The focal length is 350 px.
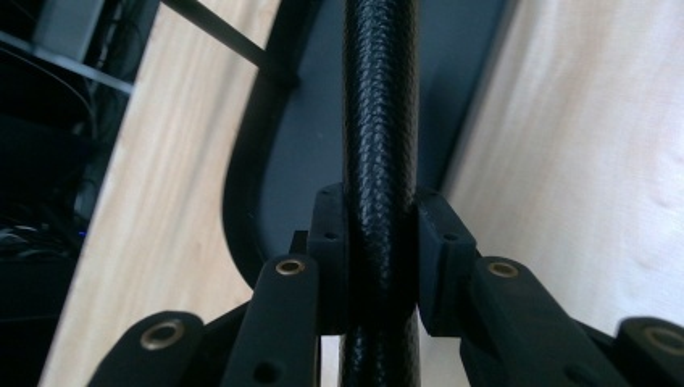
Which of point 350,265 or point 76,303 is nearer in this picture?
point 350,265

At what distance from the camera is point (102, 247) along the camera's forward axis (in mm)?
372

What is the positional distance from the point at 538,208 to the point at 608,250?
3.6 centimetres

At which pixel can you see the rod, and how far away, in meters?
(379, 121), 0.091 meters

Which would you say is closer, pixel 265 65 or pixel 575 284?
pixel 575 284

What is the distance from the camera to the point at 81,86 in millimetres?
1407

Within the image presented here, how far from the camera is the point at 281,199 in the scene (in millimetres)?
263

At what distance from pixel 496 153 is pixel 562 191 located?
0.126 feet

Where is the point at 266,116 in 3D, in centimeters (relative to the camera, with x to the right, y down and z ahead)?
(-5.7, -5.8, 26.6)

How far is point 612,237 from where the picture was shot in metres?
0.17

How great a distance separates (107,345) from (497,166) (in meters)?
0.39

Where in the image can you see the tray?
[266,152]

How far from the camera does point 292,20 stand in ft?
0.86

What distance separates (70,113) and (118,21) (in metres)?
0.45

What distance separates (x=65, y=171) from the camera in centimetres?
138.2

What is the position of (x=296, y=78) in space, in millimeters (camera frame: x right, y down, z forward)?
(-36, -89, 269)

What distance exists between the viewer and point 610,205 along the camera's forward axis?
170mm

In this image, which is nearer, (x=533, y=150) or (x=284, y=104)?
(x=533, y=150)

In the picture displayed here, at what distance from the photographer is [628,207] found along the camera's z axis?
16.6 cm
